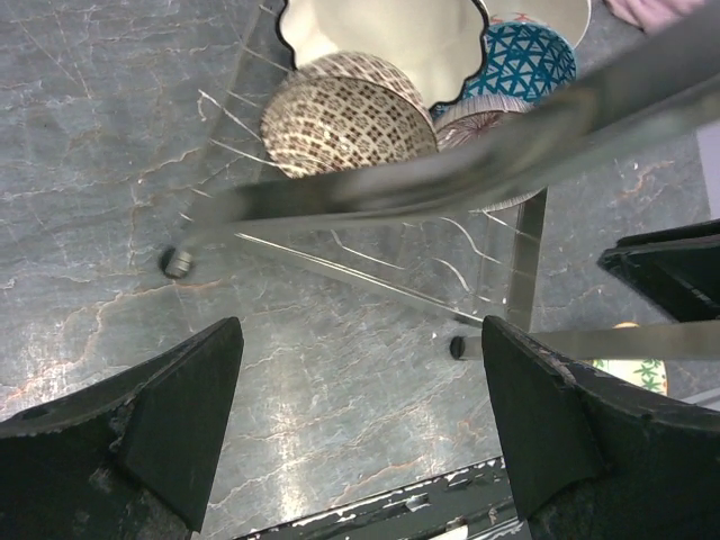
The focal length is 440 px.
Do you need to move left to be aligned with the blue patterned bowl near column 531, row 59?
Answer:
no
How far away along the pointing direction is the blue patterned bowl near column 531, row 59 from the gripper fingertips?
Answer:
roughly 253 mm
